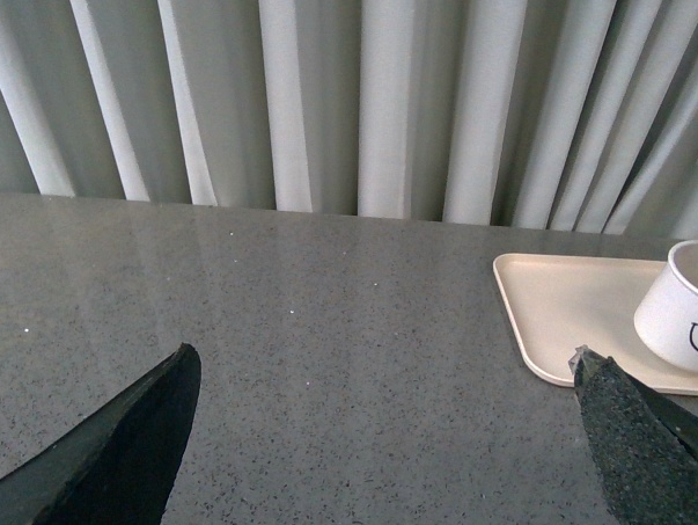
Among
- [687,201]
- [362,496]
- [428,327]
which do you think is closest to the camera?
[362,496]

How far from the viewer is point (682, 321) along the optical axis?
392 millimetres

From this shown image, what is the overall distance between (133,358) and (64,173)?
1.518 ft

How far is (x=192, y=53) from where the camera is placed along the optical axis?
0.584 meters

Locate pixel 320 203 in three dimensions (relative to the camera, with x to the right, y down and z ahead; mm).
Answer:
(-45, -92, 719)

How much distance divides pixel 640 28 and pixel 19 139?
889mm

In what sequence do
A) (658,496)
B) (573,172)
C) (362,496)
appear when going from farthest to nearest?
(573,172), (362,496), (658,496)

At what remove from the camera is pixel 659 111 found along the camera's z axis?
0.589 meters

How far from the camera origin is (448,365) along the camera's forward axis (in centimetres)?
43.9

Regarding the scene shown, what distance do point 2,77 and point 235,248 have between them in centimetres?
41.9

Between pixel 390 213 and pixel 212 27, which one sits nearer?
pixel 212 27

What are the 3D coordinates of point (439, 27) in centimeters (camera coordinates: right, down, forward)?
(11.3, -29.4, 57.9)

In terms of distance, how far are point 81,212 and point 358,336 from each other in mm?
509

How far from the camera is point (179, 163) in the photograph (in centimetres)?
73.2

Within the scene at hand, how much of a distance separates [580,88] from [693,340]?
323mm

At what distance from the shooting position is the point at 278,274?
56.9 centimetres

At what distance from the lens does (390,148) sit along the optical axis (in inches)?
25.39

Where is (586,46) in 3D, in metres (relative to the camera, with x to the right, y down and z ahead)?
(0.272, -0.247, 0.530)

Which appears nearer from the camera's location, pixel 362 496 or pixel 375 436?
pixel 362 496

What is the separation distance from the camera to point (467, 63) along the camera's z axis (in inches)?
22.99

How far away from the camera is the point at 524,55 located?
57.7 centimetres

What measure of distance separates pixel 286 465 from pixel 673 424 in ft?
1.027

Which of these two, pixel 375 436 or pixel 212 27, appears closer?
pixel 375 436
